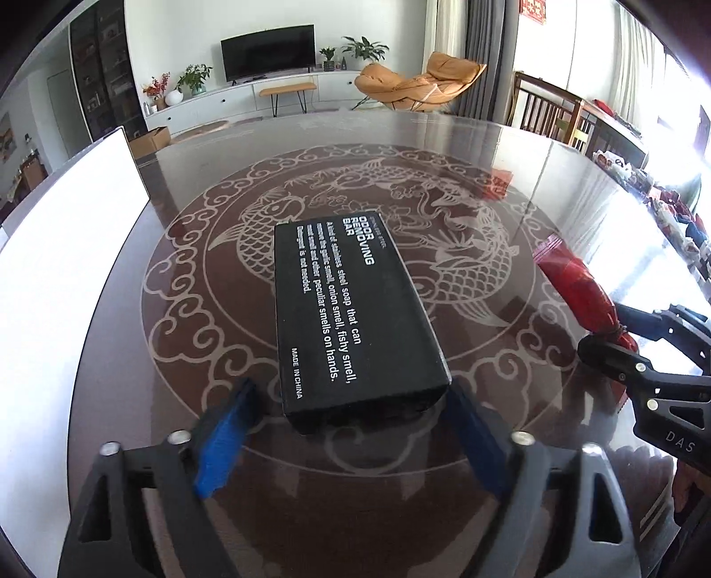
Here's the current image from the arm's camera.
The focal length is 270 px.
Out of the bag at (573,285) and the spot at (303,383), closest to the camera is the spot at (303,383).
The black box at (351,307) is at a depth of eleven centimetres.
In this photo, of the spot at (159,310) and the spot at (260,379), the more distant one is the spot at (159,310).
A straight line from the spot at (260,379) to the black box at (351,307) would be six centimetres long.
